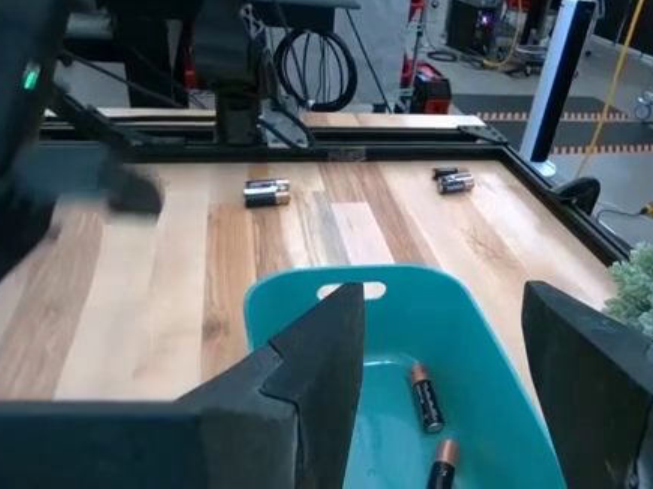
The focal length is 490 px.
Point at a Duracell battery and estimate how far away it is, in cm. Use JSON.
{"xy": [425, 398], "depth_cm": 32.7}
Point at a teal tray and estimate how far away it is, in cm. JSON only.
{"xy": [428, 329], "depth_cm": 34.9}
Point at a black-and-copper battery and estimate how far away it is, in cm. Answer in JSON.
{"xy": [261, 197], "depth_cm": 52.5}
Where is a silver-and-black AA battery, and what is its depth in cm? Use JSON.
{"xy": [442, 171], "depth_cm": 63.0}
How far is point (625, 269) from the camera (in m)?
0.346
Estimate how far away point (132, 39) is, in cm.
85.4
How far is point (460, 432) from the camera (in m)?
0.312
